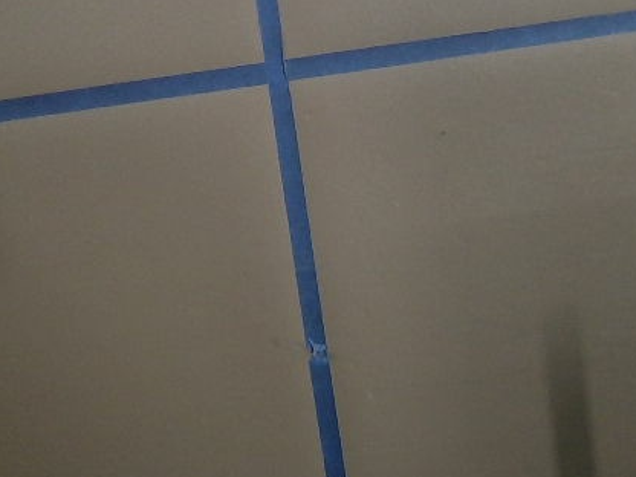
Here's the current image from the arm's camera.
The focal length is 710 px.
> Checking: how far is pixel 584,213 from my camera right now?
0.345 metres
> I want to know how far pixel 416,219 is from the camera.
0.343 metres
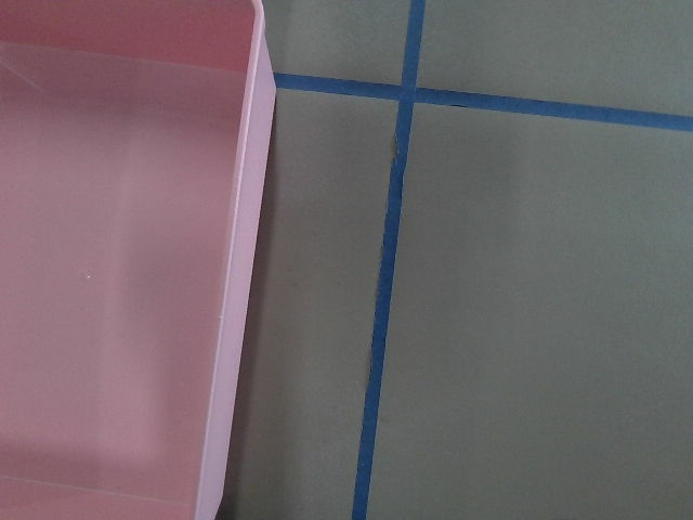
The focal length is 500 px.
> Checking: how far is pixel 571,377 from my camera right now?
0.349 metres
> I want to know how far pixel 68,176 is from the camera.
0.349 metres
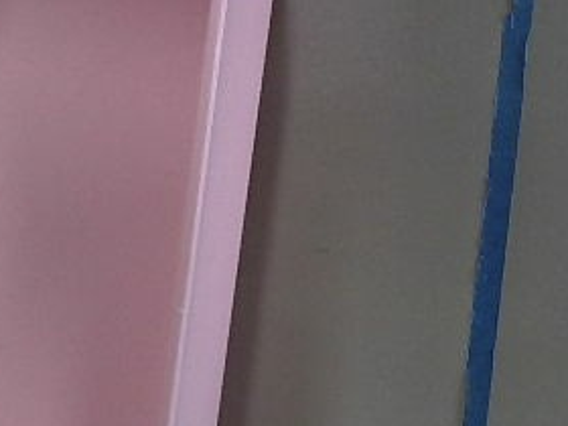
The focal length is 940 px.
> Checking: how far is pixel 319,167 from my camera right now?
0.351 metres
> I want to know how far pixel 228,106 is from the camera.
0.277 metres
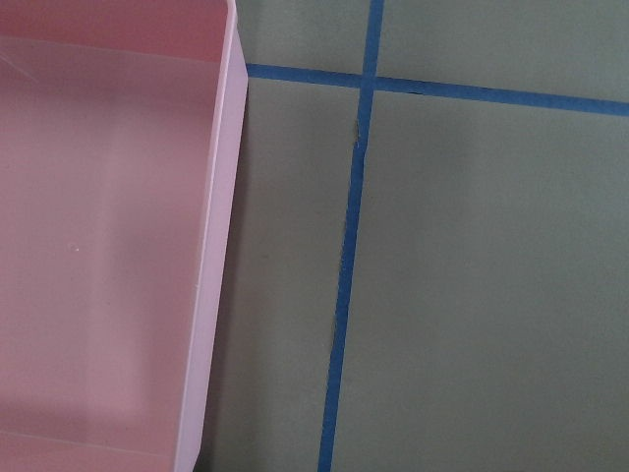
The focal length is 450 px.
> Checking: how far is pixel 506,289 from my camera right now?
0.347 metres
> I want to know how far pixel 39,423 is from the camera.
0.352 metres
